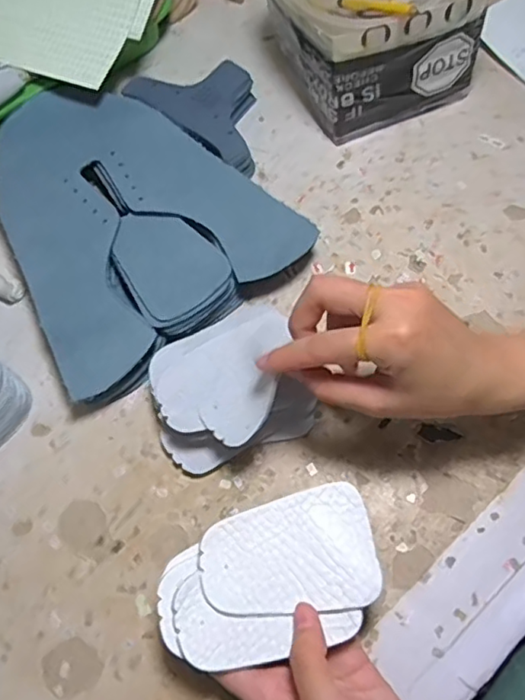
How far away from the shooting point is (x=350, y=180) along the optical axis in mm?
475

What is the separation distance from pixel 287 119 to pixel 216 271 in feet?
0.571

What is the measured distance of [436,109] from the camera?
1.591 feet

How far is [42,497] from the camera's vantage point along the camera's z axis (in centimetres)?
40.1

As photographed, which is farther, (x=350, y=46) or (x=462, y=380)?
(x=350, y=46)

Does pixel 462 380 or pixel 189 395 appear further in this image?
pixel 189 395

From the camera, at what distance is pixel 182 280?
1.372 ft

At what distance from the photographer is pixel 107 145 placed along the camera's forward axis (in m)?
0.473

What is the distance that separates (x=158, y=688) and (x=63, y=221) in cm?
31.5

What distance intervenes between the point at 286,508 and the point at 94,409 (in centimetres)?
16.5

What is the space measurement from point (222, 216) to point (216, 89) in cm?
12.7

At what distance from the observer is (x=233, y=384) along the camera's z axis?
37.1 centimetres

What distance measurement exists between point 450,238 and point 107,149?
0.898 feet

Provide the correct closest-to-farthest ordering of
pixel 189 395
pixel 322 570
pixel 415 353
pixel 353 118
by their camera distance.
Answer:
pixel 415 353 → pixel 322 570 → pixel 189 395 → pixel 353 118

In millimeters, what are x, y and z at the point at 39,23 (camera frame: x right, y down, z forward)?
(-179, -263, 489)

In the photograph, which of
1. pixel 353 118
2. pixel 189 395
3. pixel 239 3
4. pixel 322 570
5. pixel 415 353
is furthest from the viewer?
pixel 239 3

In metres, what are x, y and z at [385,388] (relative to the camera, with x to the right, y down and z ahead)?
(0.065, 0.020, 0.309)

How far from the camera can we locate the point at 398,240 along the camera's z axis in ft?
1.469

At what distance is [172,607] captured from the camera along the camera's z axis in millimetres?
319

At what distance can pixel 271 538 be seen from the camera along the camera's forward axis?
12.75 inches

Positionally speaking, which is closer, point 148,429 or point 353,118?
point 148,429

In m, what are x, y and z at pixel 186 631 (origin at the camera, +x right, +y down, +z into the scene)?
(-0.039, 0.146, 0.315)

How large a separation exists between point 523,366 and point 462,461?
0.293 feet
